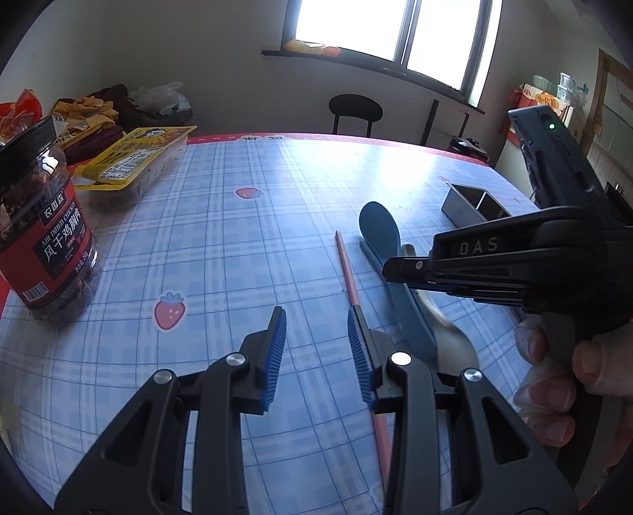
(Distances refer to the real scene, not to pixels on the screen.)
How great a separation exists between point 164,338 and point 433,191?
387 mm

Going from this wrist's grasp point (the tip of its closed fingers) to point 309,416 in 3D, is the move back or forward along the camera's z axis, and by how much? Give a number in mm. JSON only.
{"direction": "back", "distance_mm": 18}

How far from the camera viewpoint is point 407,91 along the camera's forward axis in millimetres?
1084

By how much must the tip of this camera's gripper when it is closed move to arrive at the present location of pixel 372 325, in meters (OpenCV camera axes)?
(0.039, 0.015, 0.031)

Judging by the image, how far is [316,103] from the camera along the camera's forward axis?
1.01 m

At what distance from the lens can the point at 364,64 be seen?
92.2 centimetres

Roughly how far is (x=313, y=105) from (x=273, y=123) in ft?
0.68

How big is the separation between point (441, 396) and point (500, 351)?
154 mm

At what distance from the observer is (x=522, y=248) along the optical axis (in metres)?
0.07

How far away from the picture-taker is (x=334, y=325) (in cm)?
15.8

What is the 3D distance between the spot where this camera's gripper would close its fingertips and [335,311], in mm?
39

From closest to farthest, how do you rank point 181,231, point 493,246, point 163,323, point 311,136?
point 493,246 < point 163,323 < point 181,231 < point 311,136

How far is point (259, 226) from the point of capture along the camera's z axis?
0.22 meters

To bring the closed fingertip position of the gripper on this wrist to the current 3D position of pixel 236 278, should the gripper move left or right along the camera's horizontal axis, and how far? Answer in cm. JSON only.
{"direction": "left", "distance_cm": 5.9}

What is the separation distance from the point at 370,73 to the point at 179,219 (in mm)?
1230

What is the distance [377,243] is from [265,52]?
1.06 meters

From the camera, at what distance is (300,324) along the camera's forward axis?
15.6 centimetres

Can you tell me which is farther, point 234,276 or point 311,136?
point 311,136

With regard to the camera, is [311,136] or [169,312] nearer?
[169,312]

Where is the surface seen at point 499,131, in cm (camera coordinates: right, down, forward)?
(150.9, -101.0, 139.7)

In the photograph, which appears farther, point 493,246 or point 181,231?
point 181,231

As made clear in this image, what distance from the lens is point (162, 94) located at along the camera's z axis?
590 mm

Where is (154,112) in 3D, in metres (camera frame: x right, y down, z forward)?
(-0.567, -0.497, 0.605)

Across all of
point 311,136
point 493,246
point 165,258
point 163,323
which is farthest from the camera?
point 311,136

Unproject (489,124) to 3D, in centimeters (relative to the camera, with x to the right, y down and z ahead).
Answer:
(136.4, -101.8, 136.0)

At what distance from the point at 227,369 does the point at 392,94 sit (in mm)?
1429

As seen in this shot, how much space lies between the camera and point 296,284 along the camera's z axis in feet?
0.59
